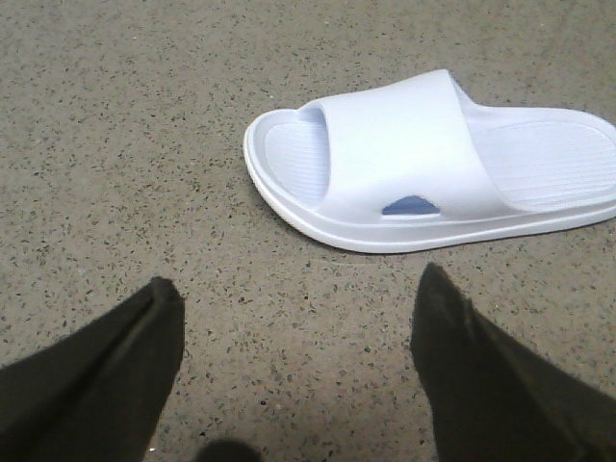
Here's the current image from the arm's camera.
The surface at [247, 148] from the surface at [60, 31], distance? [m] 0.221 m
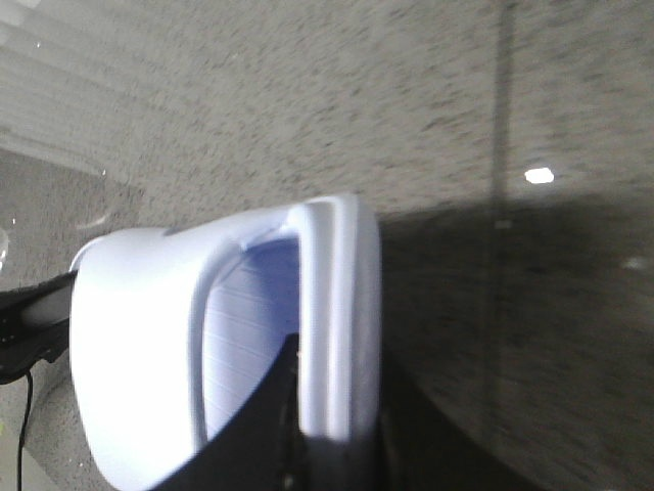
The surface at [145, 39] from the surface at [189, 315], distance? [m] 0.412 m
